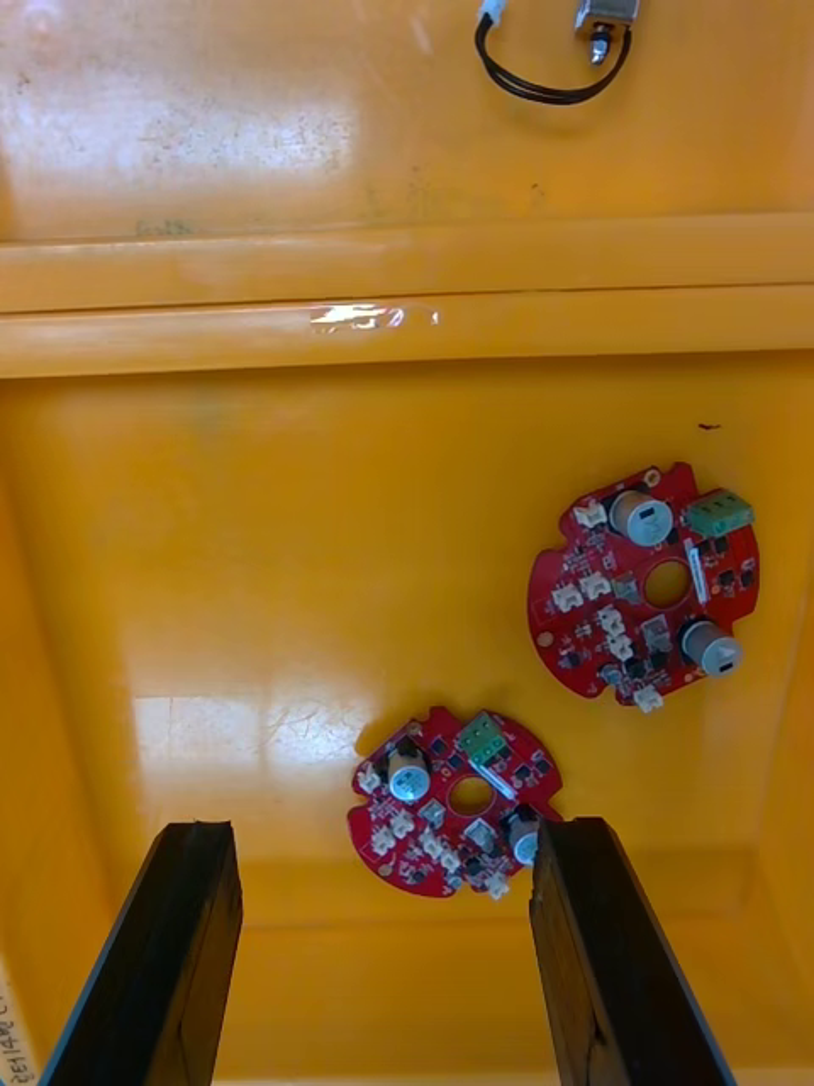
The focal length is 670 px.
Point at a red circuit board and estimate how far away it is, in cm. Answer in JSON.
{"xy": [724, 582], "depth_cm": 25.0}
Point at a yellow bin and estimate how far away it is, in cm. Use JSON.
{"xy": [292, 394], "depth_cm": 23.1}
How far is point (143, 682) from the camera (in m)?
0.273
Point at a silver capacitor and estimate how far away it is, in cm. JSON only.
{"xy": [704, 642], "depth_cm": 24.2}
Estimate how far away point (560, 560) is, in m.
0.238
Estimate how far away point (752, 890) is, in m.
0.305
